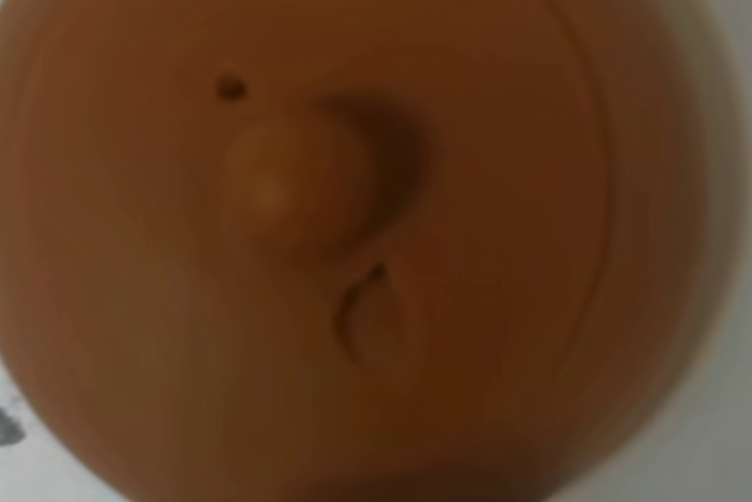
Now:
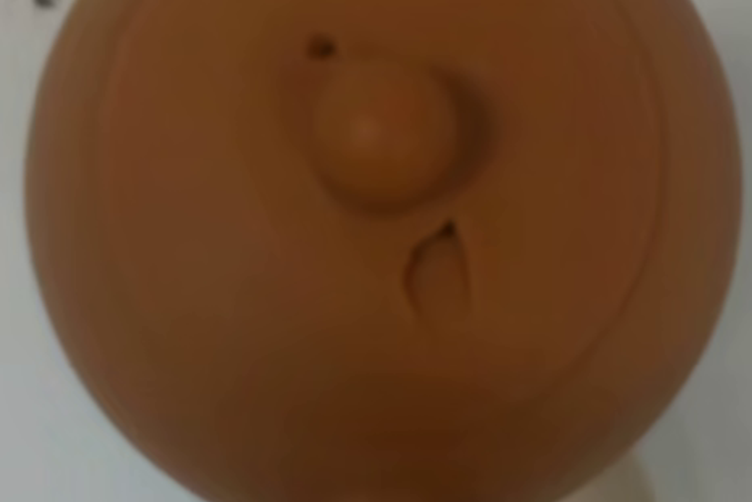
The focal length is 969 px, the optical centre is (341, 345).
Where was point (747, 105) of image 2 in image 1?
out of view
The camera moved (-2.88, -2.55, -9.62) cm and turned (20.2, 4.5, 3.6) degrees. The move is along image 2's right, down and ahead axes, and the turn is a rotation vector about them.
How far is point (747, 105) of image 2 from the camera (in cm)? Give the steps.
In image 1: out of view, so can't triangulate
Depth by eye ~ 28.3 cm
